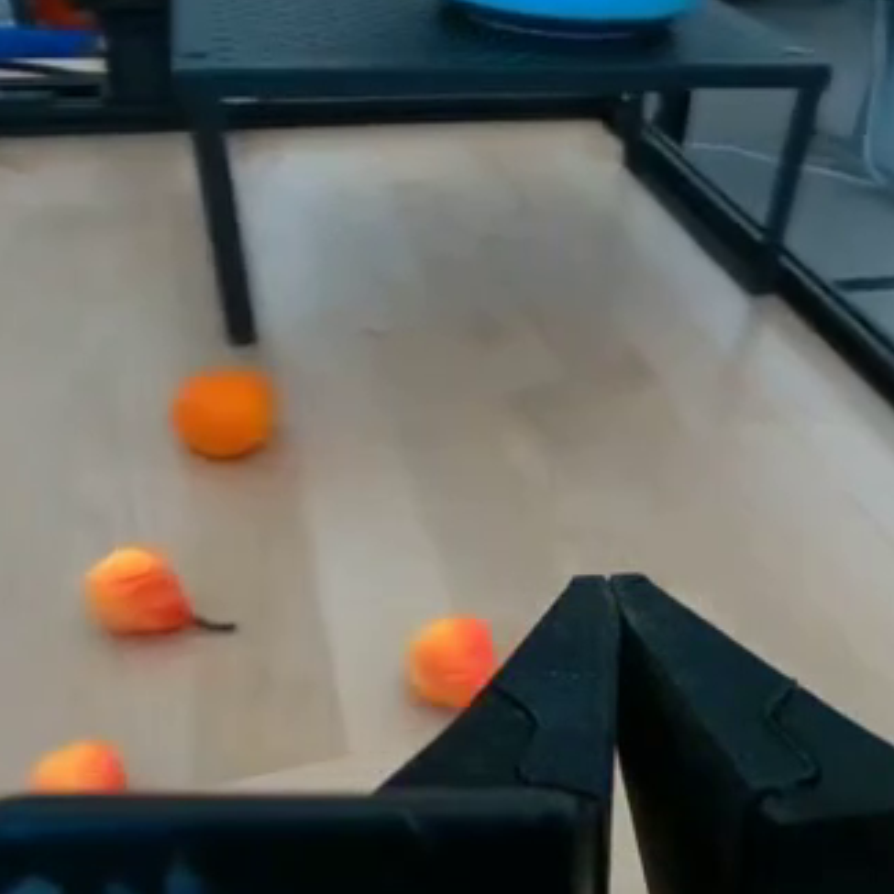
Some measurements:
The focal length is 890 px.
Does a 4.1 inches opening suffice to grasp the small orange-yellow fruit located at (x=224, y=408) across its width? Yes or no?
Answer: Yes.
